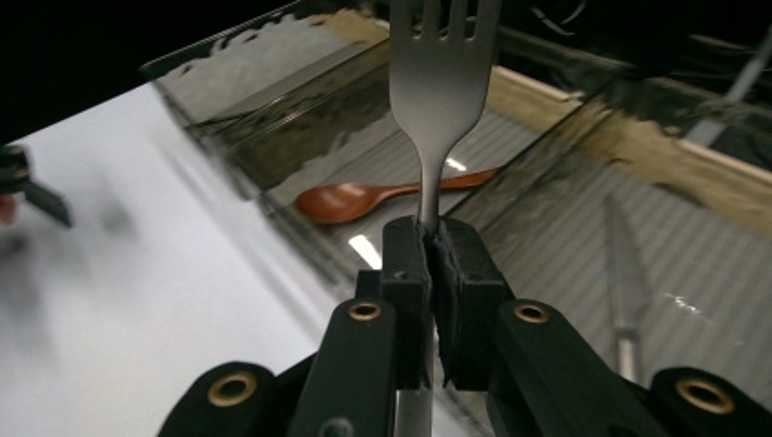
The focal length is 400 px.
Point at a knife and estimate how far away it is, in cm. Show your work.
Position in the image: (629, 286)
Edge pixels: (608, 290), (648, 288)
Size in pixels = √((648 - 608)² + (290 - 288)²) = 40 px
Actual size ≈ 2.6 cm
Depth = focal length · actual size / size in pixels = 400 · 2.6 / 40 = 26.0 cm
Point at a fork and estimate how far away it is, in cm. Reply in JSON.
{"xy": [441, 62], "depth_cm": 9.3}
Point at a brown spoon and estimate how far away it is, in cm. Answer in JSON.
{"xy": [334, 204], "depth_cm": 31.2}
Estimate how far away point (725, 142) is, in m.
0.27
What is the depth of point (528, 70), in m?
0.35
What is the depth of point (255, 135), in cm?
31.9
